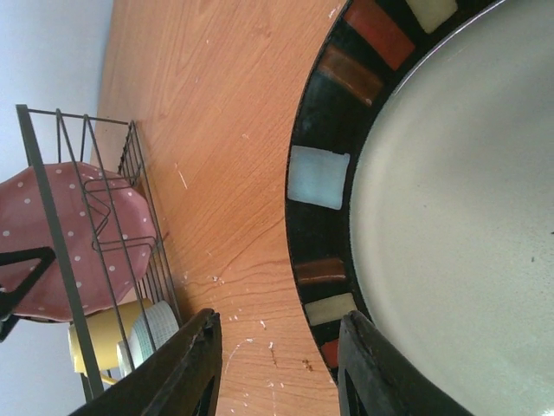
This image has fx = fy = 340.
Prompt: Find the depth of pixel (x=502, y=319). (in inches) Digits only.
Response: 4.5

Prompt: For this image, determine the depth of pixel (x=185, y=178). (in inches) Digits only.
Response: 13.4

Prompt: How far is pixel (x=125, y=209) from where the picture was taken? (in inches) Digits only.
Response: 17.5

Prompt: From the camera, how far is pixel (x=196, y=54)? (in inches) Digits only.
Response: 11.0

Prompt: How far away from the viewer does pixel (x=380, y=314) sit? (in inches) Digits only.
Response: 6.0

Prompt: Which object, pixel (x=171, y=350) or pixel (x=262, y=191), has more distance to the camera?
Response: pixel (x=262, y=191)

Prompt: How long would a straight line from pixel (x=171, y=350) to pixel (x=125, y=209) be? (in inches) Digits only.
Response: 16.6

